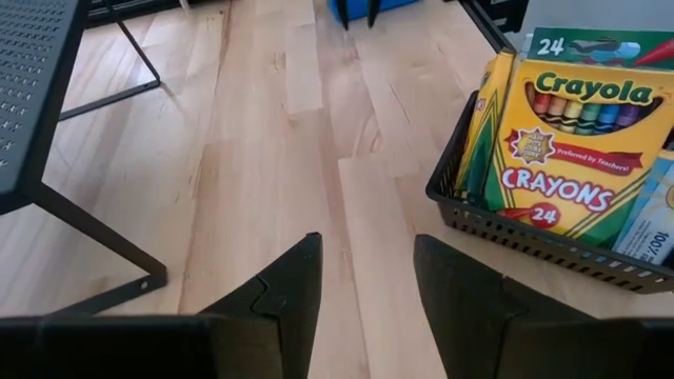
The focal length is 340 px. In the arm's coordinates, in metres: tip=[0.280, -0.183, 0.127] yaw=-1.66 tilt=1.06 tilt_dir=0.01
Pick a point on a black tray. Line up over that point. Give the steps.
Black tray: at (639, 277)
Going straight down, the gripper lands at: (394, 362)
Gap right in the image ~ 0.142 m
Gap up in the image ~ 0.029 m
Image right, in the arm's axes = (cos(yaw), sin(yaw)) = (cos(-1.66), sin(-1.66)) = (-0.089, -0.996)
Image up, in the arm's axes = (-sin(yaw), cos(yaw)) = (0.996, -0.089)
Move = gap right * image right + gap up * image up = 0.142 * (-0.089, -0.996) + 0.029 * (0.996, -0.089) = (0.016, -0.144) m
Goal = tip + move = (0.280, -0.183) + (0.016, -0.144) = (0.296, -0.327) m
Distance to move = sqrt(0.016**2 + (-0.144)**2) = 0.145 m
Lined up before the move (within 0.02 m)? 0.145 >= 0.02, so no
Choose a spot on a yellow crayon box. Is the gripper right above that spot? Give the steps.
Yellow crayon box: at (588, 120)
Going straight down, the gripper lands at: (394, 362)
Gap right in the image ~ 0.115 m
Gap up in the image ~ 0.085 m
Image right, in the arm's axes = (cos(yaw), sin(yaw)) = (cos(-1.66), sin(-1.66)) = (-0.089, -0.996)
Image up, in the arm's axes = (-sin(yaw), cos(yaw)) = (0.996, -0.089)
Move = gap right * image right + gap up * image up = 0.115 * (-0.089, -0.996) + 0.085 * (0.996, -0.089) = (0.074, -0.122) m
Goal = tip + move = (0.280, -0.183) + (0.074, -0.122) = (0.354, -0.305) m
Distance to move = sqrt(0.074**2 + (-0.122)**2) = 0.143 m
Lined up (within 0.02 m)? 0.143 >= 0.02, so no
